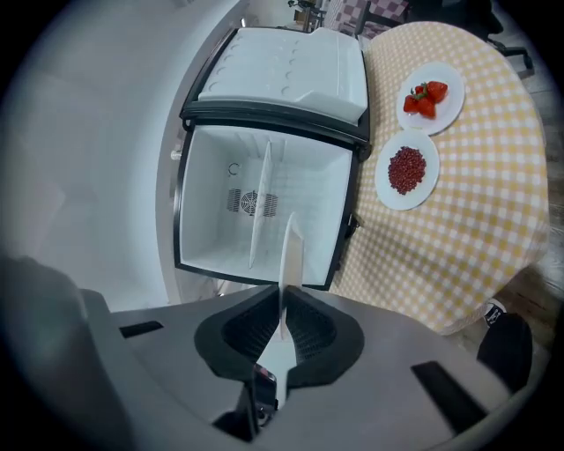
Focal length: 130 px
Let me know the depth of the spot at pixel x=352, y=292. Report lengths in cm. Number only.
30.8
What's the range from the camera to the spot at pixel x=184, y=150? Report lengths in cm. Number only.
27.7
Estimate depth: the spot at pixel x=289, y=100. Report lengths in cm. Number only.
22.4
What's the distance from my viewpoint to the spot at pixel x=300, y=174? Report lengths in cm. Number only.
50.7
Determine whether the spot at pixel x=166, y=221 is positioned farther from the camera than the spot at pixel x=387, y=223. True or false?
true
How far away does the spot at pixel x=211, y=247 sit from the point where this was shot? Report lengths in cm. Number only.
43.7
